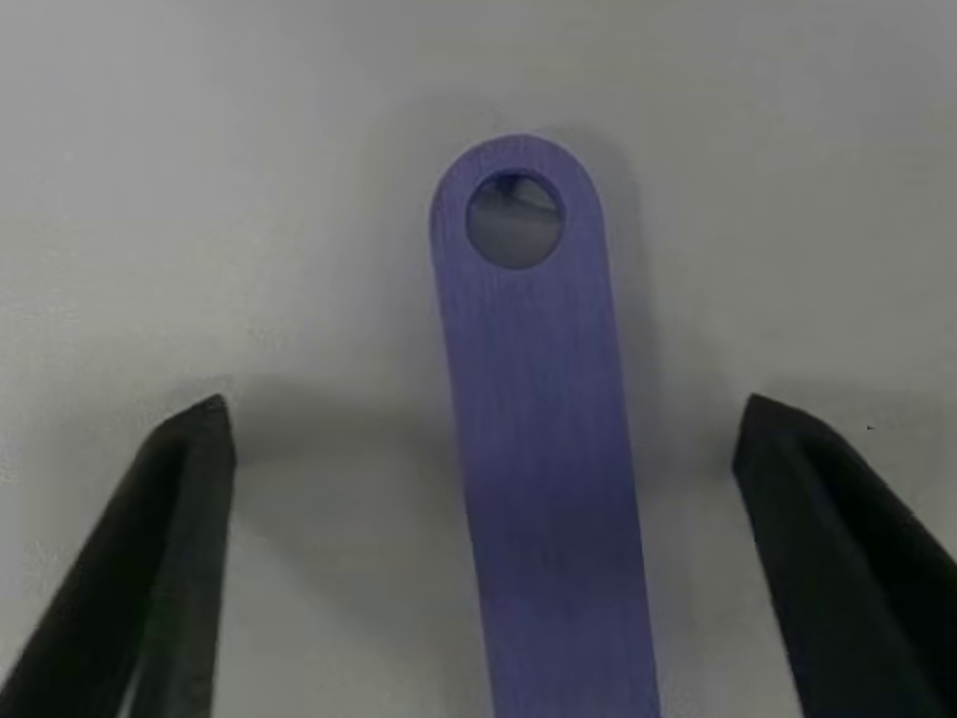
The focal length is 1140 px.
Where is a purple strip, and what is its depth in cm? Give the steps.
Position in the image: (530, 326)
Endpoints: (474, 548), (640, 527)
Span in pixels = √((640 − 474)² + (548 − 527)²) = 167 px
True span ≈ 1.8 cm
Distance from the camera = focal length × true span / span in pixels = 1140 × 1.8 / 167 = 12.3 cm
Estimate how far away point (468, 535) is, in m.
0.128
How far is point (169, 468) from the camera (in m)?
0.104
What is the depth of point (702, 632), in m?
0.129
